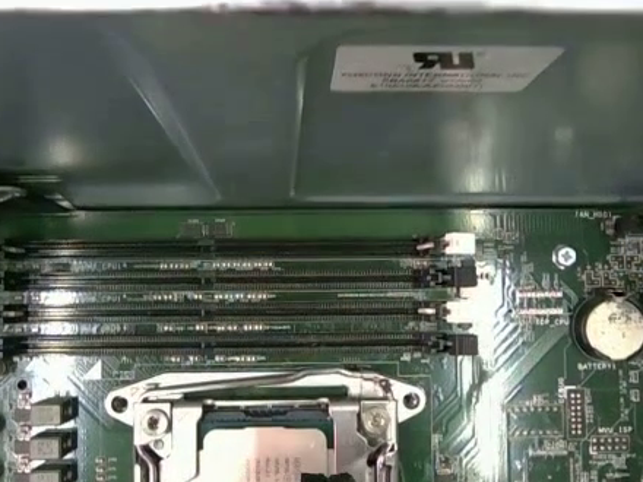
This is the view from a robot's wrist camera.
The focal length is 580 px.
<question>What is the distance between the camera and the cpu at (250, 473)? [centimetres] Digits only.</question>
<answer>17.4</answer>
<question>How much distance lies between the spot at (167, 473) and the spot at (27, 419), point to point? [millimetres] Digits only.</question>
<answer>49</answer>
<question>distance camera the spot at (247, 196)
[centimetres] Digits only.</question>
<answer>17.4</answer>
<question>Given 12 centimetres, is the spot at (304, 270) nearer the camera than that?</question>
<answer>No.</answer>
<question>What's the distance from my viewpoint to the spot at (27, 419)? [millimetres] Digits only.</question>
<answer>178</answer>
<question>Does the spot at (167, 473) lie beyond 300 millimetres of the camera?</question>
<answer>No.</answer>
